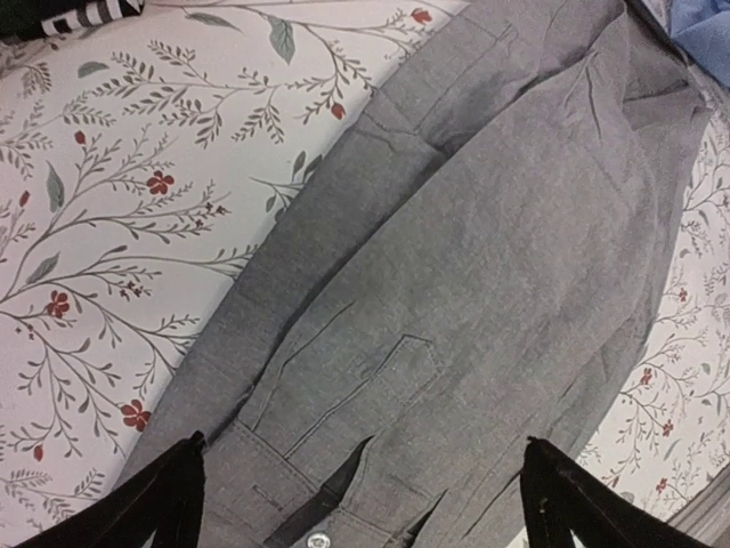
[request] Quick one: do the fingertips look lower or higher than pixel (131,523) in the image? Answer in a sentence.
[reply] The fingertips are higher in the image.
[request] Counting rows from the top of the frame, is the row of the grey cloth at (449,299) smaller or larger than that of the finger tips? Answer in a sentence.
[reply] The row number is smaller for the grey cloth at (449,299).
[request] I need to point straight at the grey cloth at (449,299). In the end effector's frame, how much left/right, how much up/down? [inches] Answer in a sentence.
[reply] To center the grey cloth at (449,299) on the tool axis, the gripper moves 1.9 in to the right and 0.8 in down.
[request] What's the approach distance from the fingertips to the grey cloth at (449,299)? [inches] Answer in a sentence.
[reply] Measured along the approach axis, the fingertips are short of the grey cloth at (449,299) by 4.9 in.
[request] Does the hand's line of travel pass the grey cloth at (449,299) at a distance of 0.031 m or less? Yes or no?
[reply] No
